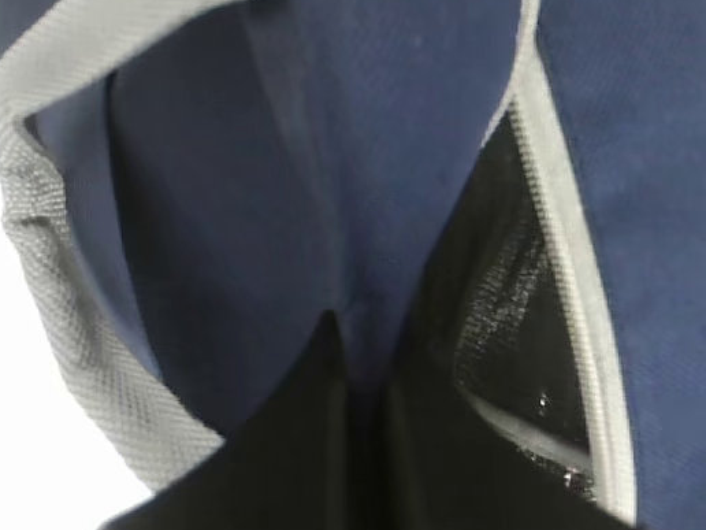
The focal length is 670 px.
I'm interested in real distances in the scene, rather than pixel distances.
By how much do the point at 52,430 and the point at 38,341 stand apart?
0.037 m

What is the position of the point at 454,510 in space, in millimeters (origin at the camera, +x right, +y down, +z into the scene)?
(9, 22, 63)

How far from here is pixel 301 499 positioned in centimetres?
6.4

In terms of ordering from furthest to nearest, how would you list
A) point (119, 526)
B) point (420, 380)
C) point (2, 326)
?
point (2, 326), point (420, 380), point (119, 526)

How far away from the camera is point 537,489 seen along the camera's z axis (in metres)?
0.068

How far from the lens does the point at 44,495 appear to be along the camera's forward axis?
269 millimetres

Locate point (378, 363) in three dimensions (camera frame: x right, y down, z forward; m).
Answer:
(0.004, 0.014, 0.098)

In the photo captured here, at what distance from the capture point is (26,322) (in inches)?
9.84

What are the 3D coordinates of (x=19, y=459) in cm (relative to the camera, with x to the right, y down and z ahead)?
(-12.6, 7.3, 26.3)

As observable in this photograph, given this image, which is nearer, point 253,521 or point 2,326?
point 253,521

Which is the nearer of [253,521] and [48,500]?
[253,521]

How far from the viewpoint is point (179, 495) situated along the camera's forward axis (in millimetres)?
65

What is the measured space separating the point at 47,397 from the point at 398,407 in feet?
0.702

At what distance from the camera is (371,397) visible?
3.96 inches

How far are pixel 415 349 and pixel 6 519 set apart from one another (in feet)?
0.761

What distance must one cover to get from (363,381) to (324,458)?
2.7 centimetres

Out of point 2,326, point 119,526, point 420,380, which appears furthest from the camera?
point 2,326

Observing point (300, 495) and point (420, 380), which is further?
point (420, 380)

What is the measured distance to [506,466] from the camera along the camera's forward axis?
0.073 m

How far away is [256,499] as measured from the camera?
0.210ft

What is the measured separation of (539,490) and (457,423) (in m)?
0.016

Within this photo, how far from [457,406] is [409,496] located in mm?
21

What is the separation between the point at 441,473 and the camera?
7.1cm
